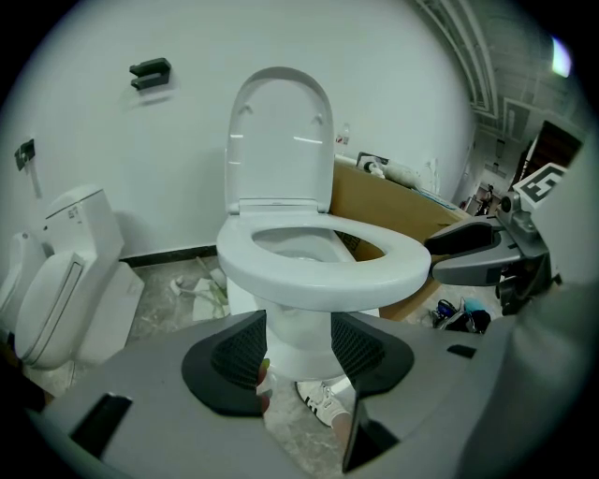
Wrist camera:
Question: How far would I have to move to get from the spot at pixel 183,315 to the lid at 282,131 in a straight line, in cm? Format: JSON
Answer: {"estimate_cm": 90.3}

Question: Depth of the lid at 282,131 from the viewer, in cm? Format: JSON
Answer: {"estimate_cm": 41.6}

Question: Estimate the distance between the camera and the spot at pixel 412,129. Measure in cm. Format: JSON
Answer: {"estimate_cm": 84.9}

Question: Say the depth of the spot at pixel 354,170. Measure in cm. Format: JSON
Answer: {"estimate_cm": 45.4}

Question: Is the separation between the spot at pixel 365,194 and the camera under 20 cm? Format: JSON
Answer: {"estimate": false}

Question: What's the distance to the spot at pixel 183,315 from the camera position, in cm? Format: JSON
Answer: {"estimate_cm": 52.2}

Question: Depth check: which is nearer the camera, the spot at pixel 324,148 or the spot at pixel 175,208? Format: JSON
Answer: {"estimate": "spot at pixel 324,148"}

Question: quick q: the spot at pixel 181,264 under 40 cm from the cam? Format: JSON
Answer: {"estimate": false}

